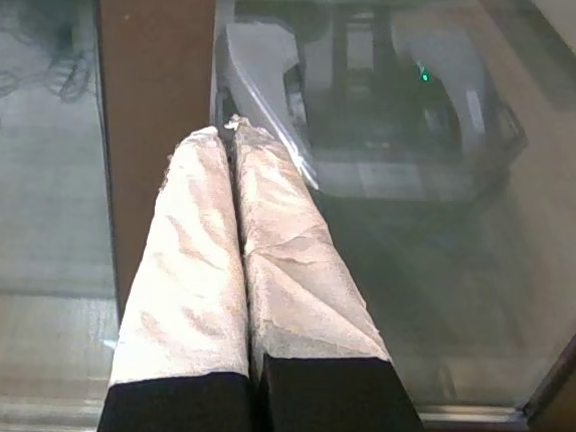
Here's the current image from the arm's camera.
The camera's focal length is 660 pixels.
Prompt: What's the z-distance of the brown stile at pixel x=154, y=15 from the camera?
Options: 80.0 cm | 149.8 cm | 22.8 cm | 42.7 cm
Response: 42.7 cm

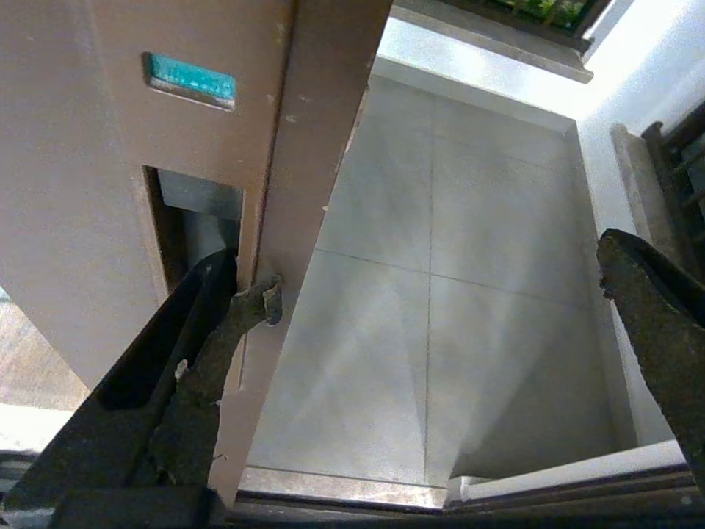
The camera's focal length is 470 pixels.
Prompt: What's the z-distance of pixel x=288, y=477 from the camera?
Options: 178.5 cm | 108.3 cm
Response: 108.3 cm

